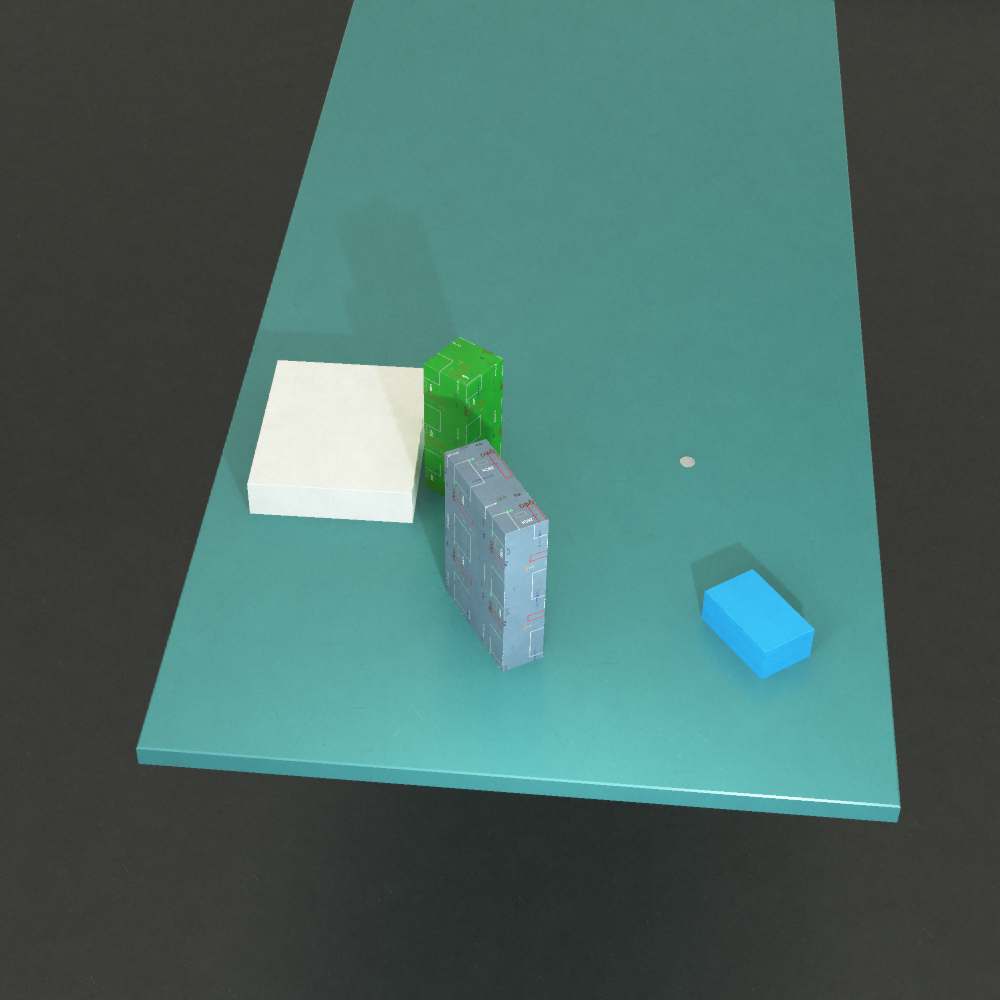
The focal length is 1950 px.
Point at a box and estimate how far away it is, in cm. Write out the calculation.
Location: (757, 624)
Edge pixels: (718, 585), (795, 662)
Span in the image = √((795 - 718)² + (662 - 585)²) = 109 px
Real span ≈ 13.0 cm
Distance from the camera = focal length × real span / span in the image = 1950 × 13.0 / 109 = 232.6 cm
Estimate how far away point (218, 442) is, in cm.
401.1
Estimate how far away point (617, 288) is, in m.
2.878
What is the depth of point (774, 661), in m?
2.299
